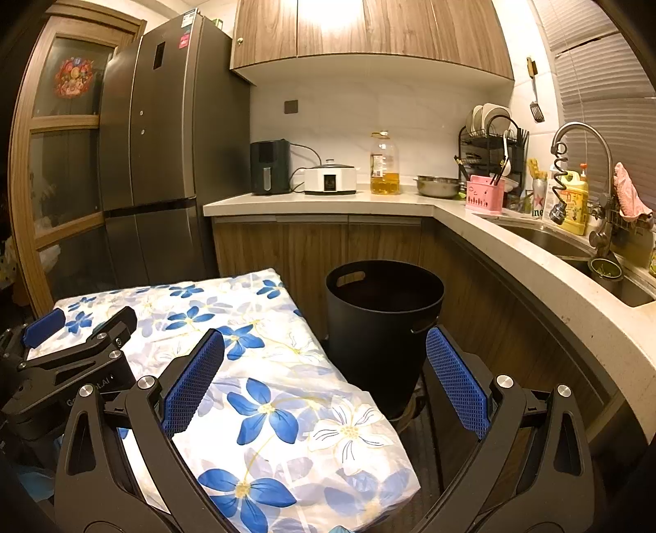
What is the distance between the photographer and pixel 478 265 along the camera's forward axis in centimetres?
55.8

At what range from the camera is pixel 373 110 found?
4.217 feet

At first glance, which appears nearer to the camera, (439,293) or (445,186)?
(439,293)

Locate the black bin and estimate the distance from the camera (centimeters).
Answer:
[383,316], 35.1 centimeters

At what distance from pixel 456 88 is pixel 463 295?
1.354 meters

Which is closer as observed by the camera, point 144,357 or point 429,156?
point 144,357

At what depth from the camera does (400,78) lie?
117.5 cm

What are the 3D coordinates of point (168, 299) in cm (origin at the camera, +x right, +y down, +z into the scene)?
(-37.6, 9.1, 51.0)

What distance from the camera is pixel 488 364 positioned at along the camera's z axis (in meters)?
0.440

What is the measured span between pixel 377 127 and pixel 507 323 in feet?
4.293

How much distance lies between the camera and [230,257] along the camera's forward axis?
1.105 meters

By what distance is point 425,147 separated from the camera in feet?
4.323

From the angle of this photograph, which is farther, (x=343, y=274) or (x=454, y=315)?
(x=454, y=315)

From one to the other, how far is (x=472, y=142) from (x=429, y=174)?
35.5 centimetres

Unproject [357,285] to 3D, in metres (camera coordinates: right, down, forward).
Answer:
(0.074, 0.056, 0.565)

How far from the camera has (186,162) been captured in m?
0.857

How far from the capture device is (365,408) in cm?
27.6

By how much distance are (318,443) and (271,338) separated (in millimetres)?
220

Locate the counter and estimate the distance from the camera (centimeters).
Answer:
(328, 203), 95.1 centimeters
